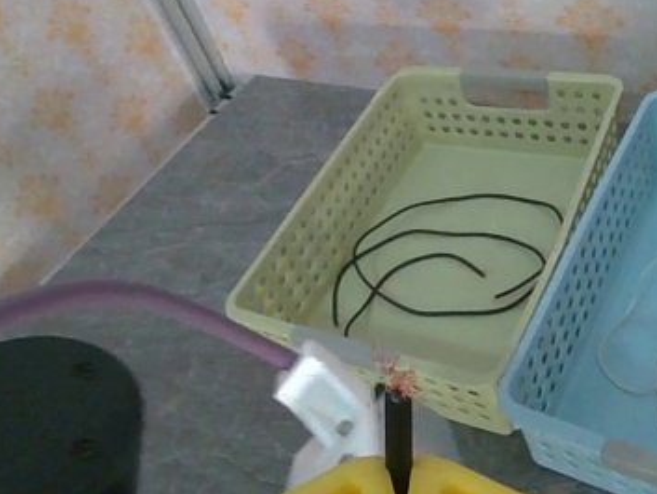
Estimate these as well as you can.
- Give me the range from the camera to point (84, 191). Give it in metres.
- It's 0.856m away.
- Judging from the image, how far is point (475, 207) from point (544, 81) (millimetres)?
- Best guess: 120mm.
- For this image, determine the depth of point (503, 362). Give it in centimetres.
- That's 40.9cm.
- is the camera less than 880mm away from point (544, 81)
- Yes.
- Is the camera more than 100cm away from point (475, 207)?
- No.
